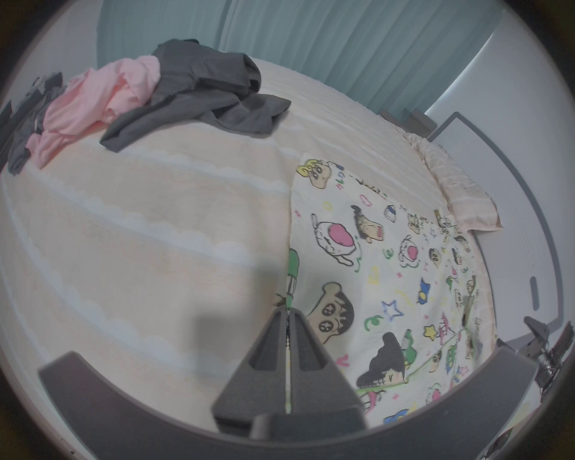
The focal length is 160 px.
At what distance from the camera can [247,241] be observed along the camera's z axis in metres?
0.117

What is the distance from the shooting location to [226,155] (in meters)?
0.152

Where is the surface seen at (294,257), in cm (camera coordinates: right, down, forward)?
(0.6, 2.1, 11.9)

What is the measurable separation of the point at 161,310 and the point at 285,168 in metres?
0.173

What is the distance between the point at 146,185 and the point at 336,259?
182 millimetres

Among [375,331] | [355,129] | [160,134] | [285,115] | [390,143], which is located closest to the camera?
[375,331]

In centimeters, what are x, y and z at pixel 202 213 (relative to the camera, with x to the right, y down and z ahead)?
(-6.8, -1.4, 11.5)

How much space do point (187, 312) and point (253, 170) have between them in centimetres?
13.8

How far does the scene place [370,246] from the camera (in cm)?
15.4

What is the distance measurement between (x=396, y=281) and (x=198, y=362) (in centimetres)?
18.9

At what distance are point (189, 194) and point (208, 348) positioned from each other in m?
0.118

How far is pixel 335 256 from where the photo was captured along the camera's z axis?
0.130m

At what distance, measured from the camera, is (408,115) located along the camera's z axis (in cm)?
97.4

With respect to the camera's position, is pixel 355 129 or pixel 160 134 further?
pixel 355 129

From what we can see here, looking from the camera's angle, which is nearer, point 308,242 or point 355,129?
point 308,242

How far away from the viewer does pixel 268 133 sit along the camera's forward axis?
0.613 feet

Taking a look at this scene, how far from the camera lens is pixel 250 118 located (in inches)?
6.75

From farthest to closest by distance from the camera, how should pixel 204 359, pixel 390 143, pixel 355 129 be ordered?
pixel 390 143 → pixel 355 129 → pixel 204 359

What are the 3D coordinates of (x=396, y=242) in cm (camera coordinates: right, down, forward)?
(14.1, 1.6, 17.4)

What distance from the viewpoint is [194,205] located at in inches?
4.56

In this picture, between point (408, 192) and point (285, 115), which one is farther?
point (408, 192)

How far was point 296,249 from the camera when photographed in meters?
0.123
